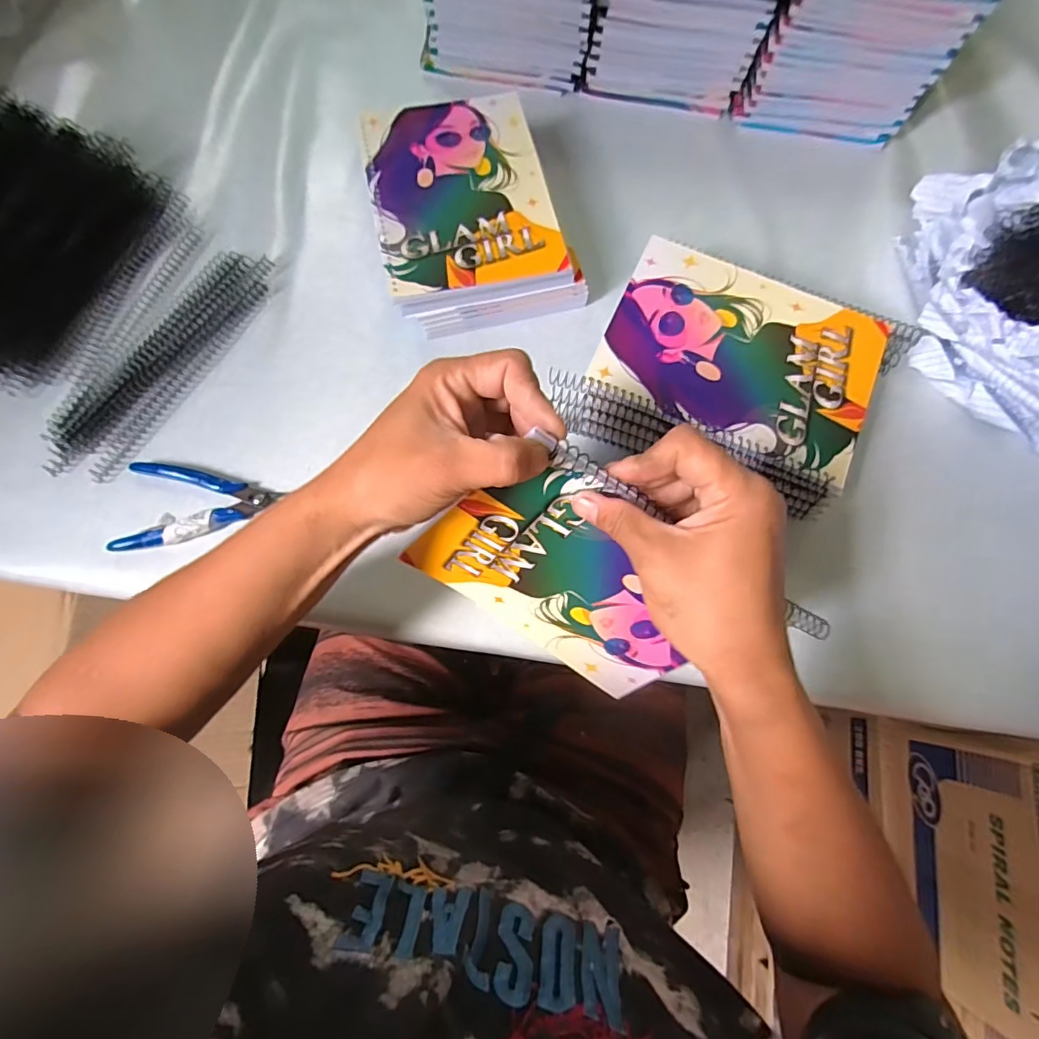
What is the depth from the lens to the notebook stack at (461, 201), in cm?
45.3
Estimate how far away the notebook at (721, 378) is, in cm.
38.5
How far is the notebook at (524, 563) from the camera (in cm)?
30.9
